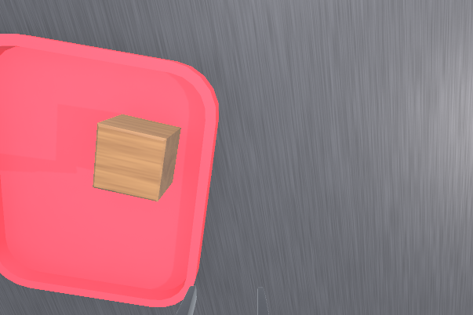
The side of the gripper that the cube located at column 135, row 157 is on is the left.
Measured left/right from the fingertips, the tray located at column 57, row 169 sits 5.0 in to the left.
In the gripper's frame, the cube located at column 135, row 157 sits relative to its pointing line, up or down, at 1.2 in up.
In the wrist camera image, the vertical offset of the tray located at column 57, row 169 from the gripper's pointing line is 0.4 in up.
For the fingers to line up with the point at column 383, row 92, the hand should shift 3.5 in to the right.
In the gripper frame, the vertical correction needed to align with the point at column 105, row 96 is 2.3 in up.
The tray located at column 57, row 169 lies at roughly 9.4 in from the camera.
